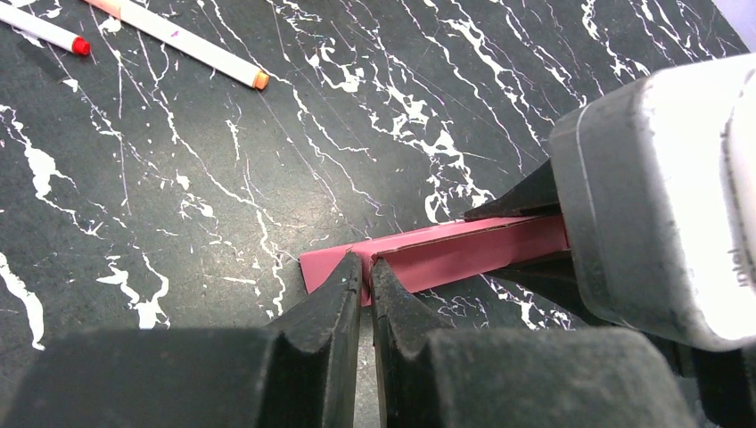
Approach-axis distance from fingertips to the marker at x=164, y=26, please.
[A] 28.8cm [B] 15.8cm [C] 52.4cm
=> B
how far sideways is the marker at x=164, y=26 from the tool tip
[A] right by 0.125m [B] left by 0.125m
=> B
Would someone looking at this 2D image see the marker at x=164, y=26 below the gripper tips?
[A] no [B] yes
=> A
